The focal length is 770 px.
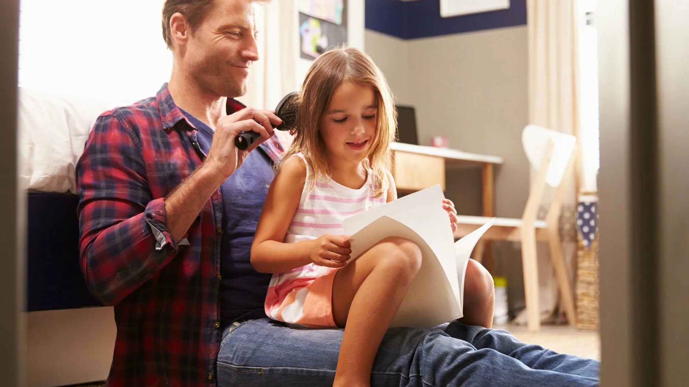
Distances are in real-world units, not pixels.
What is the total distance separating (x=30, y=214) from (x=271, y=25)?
177 cm

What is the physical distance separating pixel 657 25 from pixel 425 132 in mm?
3711

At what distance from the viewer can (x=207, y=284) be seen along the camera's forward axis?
1329mm

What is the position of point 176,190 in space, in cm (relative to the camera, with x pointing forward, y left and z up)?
(128, 28, 1)

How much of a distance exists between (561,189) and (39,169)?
238cm

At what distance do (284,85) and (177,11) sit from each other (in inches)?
58.3

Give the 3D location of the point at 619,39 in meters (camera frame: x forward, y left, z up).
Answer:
(0.45, -0.16, 0.09)

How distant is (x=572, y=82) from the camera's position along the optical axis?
354 centimetres

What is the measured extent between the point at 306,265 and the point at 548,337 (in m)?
1.76

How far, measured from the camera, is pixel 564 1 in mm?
3577

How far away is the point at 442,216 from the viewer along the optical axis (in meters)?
1.19

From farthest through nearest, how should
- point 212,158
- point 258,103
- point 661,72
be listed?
1. point 258,103
2. point 212,158
3. point 661,72

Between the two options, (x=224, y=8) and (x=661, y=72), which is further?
(x=224, y=8)

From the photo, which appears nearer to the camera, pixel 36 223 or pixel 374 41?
pixel 36 223

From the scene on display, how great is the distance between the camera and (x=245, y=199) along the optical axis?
1441mm

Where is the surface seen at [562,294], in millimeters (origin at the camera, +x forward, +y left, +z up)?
(3396, -971, -451)

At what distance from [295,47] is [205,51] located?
1.59m

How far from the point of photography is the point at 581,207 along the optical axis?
318 centimetres

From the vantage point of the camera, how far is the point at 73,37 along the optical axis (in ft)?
8.24

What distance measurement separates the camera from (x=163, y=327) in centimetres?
132

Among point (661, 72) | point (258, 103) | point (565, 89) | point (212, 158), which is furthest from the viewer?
point (565, 89)

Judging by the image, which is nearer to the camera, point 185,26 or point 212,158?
point 212,158

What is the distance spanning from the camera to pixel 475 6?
3.91 m
